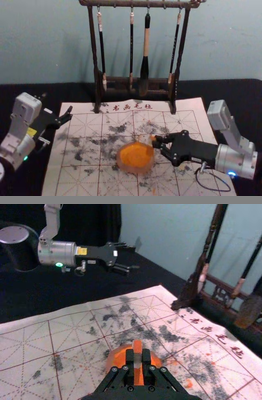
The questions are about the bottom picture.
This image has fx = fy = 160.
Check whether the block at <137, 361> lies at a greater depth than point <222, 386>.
Nope
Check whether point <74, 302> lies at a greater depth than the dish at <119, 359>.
Yep
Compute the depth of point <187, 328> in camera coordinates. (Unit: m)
0.368 m
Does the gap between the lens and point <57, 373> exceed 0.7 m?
Nope
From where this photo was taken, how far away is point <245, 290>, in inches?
15.8 in
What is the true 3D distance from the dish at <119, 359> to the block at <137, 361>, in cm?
13.3 cm
